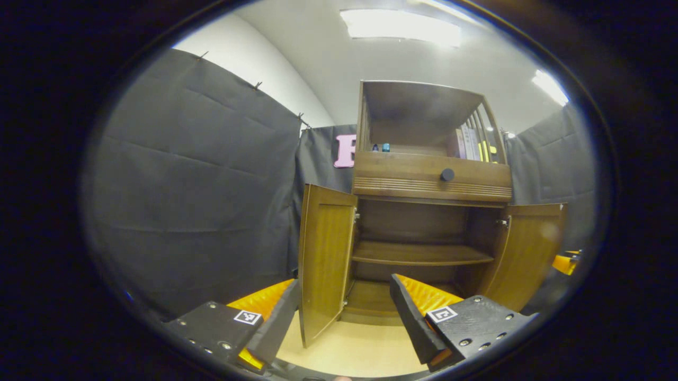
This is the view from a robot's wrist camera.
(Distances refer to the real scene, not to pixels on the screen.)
The distance of point x=309, y=169 from point x=478, y=223 is about 110.5cm.
The scene depth at point x=458, y=99 is 48.0cm.
The scene depth at point x=460, y=114 is 55.6cm.
In the real scene, point x=458, y=99 and point x=246, y=181 are separated by 117.4cm, point to point.
Of point x=309, y=169 and point x=220, y=199, the one farther from the camera is point x=309, y=169.
The camera sees point x=246, y=181 at a depth of 84.6cm.
The range from the camera to point x=295, y=170 is 123.6cm.
